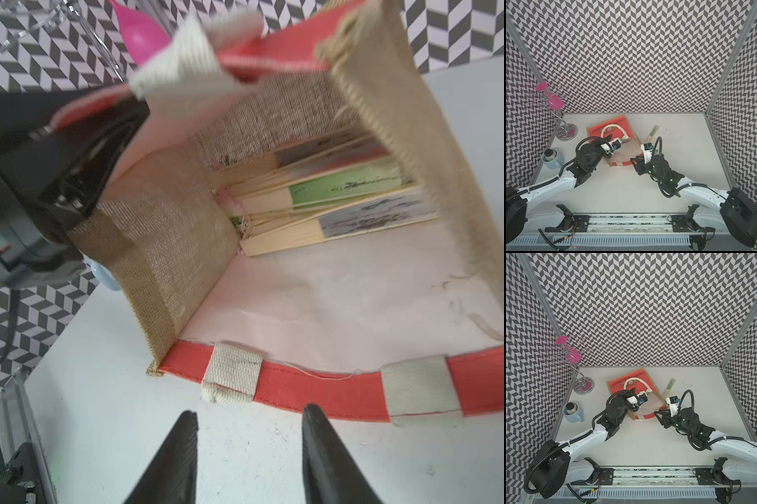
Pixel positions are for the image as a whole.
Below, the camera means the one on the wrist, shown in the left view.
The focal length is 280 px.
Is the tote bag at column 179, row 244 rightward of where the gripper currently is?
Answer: no
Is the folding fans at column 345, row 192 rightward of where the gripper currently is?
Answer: yes
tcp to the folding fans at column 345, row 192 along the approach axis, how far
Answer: 0.190m
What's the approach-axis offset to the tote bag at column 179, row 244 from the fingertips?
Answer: 0.156m
